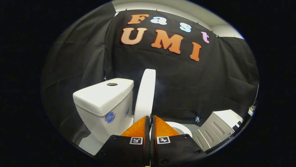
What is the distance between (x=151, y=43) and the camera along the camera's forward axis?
839 mm

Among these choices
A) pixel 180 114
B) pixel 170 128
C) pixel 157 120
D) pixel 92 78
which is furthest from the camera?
pixel 180 114

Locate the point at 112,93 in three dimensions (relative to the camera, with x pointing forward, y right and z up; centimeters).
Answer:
(22.1, -11.9, -2.4)

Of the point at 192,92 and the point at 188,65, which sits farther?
the point at 192,92

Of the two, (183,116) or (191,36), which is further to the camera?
(183,116)

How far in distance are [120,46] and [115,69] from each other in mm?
384

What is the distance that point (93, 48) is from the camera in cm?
65.1

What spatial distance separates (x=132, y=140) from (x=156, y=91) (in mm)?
987

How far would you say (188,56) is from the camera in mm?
883

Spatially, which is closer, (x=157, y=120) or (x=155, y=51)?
(x=157, y=120)

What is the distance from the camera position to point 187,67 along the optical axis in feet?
3.07

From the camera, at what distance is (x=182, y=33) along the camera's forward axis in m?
0.77

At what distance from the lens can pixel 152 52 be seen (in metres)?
0.88

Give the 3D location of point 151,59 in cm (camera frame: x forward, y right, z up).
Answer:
(90.7, 1.6, 40.0)

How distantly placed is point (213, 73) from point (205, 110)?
837mm

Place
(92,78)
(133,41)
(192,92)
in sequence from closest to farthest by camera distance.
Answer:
1. (92,78)
2. (133,41)
3. (192,92)

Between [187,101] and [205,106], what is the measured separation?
47.5 centimetres

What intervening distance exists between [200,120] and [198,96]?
0.75m

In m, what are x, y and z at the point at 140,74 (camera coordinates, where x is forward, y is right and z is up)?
(0.978, -0.123, 0.179)

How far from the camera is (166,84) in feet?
3.30

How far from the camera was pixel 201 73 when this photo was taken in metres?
0.96

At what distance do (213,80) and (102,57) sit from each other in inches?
71.24

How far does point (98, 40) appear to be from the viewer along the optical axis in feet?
2.21
